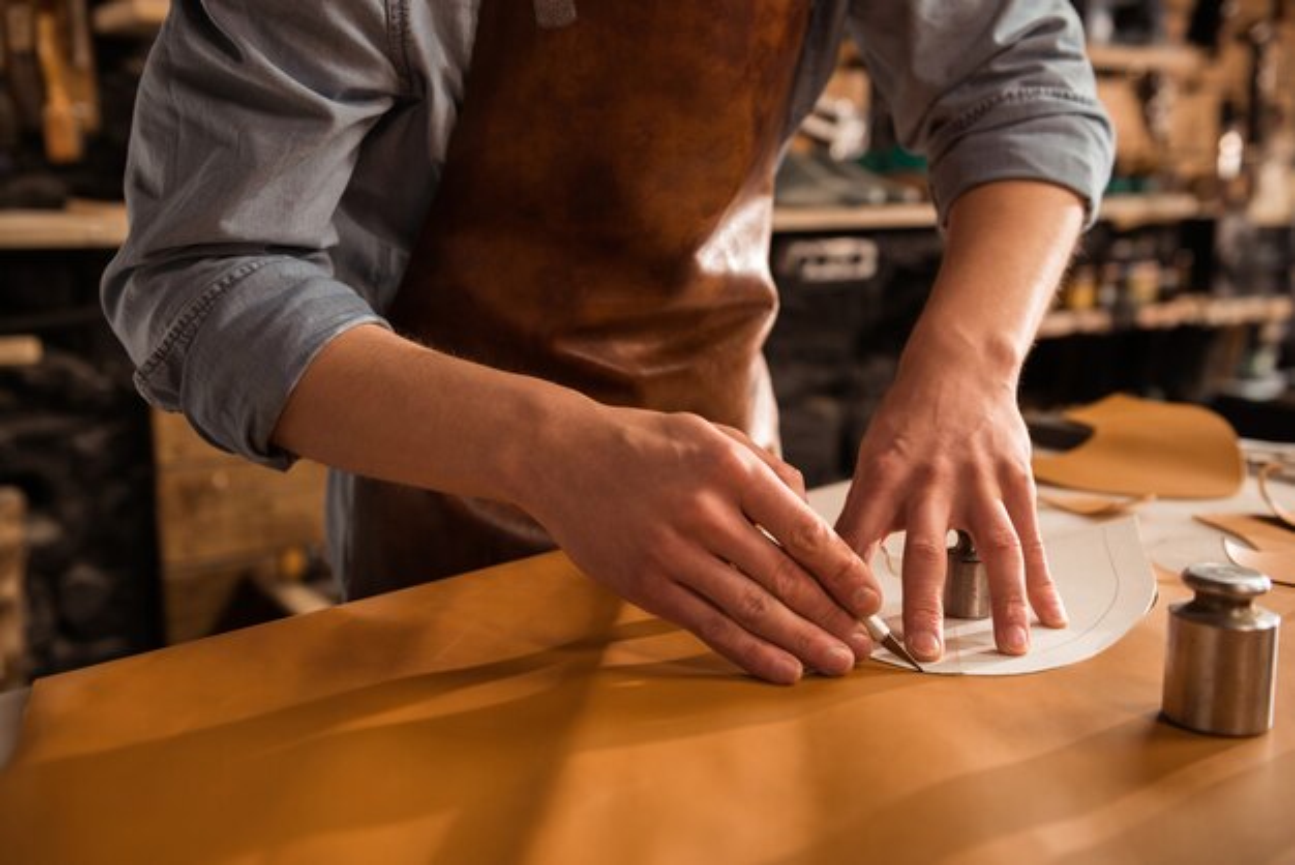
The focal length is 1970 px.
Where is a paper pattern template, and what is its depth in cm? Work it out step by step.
Location: (1082, 586)
Edge pixels: (874, 654), (1153, 576)
Size in pixels = √((1153 - 874)² + (654 - 576)²) = 290 px
Physical size ≈ 17.2 cm
Distance from the camera = focal length · physical size / size in pixels = 1970 · 17.2 / 290 = 116.8 cm
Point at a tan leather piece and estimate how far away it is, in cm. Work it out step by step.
Location: (1149, 452)
Edge pixels: (1037, 456), (1240, 454)
Size in pixels = √((1240 - 1037)² + (456 - 454)²) = 203 px
Physical size ≈ 14.9 cm
Distance from the camera = focal length · physical size / size in pixels = 1970 · 14.9 / 203 = 144.6 cm
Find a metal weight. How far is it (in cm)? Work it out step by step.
Location: (1221, 654)
Edge pixels: (1219, 733), (1225, 565)
Size in pixels = √((1225 - 1219)² + (733 - 565)²) = 168 px
Physical size ≈ 8.5 cm
Distance from the camera = focal length · physical size / size in pixels = 1970 · 8.5 / 168 = 99.7 cm
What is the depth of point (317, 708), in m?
1.02
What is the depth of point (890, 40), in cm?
142.8
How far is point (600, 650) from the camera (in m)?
1.09
